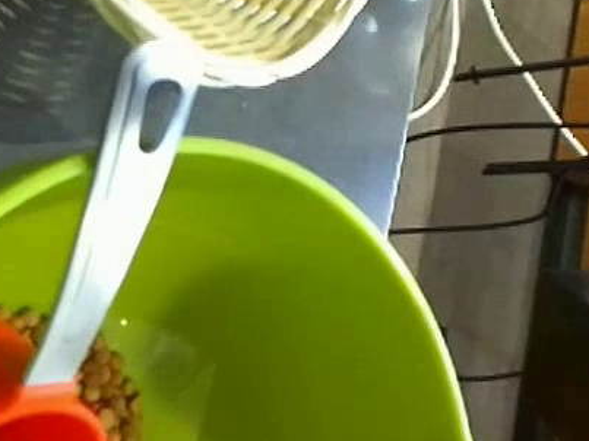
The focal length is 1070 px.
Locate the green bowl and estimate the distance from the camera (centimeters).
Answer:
(342, 319), 27.5 centimeters

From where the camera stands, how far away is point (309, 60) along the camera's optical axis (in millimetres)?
288

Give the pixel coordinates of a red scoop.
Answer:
(47, 435)

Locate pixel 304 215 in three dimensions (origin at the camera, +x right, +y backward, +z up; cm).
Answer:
(0.2, -25.1, 0.1)

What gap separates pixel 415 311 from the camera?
26.6cm

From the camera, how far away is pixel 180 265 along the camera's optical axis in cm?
27.3

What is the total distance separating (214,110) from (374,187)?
82mm

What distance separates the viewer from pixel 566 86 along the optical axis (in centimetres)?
219.0

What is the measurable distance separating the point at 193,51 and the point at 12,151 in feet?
0.20

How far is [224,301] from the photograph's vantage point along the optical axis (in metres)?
0.28

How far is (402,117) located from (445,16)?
163.0 centimetres

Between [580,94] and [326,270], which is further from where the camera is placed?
[580,94]

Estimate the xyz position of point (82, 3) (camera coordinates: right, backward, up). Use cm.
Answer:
(-5.9, -29.5, 6.1)

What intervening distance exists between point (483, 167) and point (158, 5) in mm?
1795

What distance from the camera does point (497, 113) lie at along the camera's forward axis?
2.08 metres

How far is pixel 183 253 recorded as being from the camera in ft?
0.89

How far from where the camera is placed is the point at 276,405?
0.29 meters
